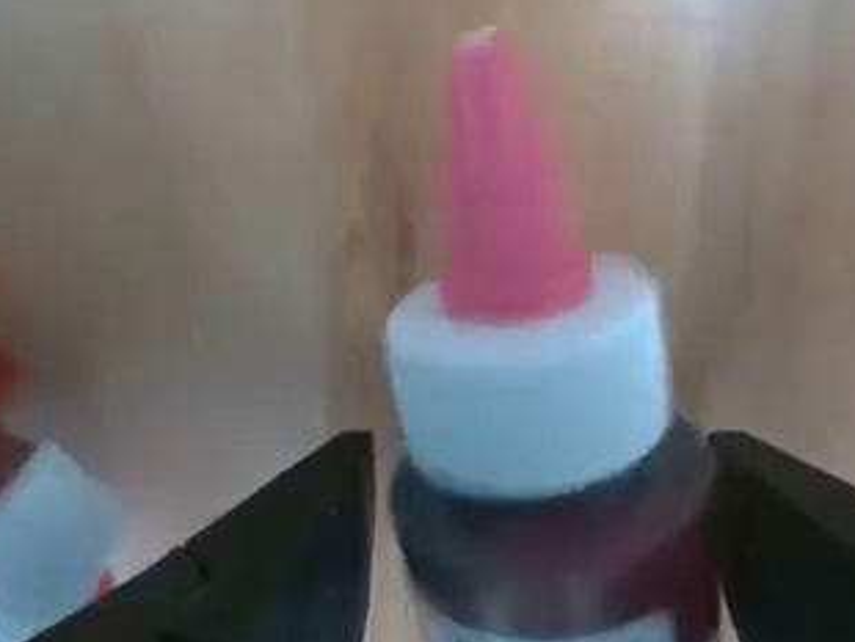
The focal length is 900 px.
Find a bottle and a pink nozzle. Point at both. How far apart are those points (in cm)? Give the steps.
Bottle: at (552, 475), depth ≈ 8.5 cm
Pink nozzle: at (517, 279), depth ≈ 8.6 cm
Offset across the image ≈ 1.9 cm
Depth offset = 8.6 − 8.5 = 0.1 cm
Straight-line distance = √(offset across the image² + depth offset²) = √(1.9² + 0.1²) = 1.9 cm
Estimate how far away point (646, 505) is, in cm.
8.7
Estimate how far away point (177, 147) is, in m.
0.099
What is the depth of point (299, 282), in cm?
10.5
